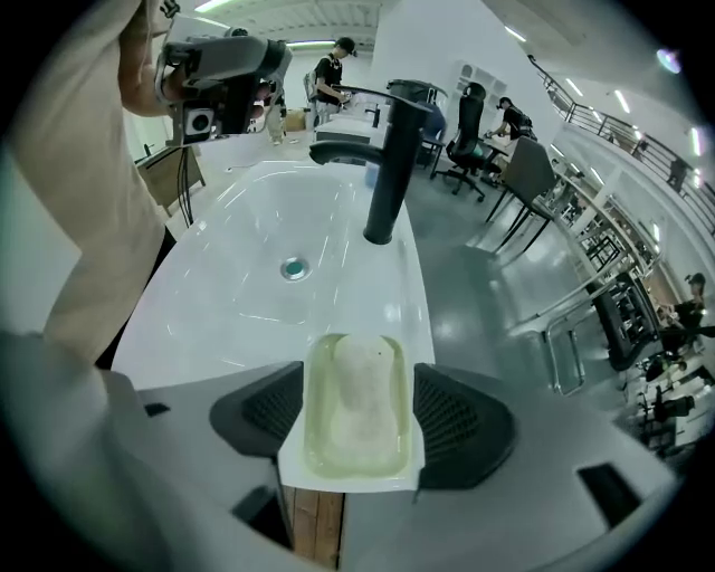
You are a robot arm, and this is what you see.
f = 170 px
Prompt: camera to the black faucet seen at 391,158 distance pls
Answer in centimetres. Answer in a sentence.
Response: The distance between the lens and the black faucet seen at 391,158 is 15.6 cm.

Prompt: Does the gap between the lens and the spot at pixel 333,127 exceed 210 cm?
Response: No.

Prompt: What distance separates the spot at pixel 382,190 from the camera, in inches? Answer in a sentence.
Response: The z-distance from the camera to the spot at pixel 382,190 is 7.5 in.

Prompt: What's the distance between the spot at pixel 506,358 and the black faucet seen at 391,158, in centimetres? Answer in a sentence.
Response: Going straight from the spot at pixel 506,358 to the black faucet seen at 391,158 covers 107.4 cm.

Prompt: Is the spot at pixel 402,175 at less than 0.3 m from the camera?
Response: Yes.

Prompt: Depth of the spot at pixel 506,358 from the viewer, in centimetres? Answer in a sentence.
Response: The spot at pixel 506,358 appears at a camera distance of 67.6 cm.

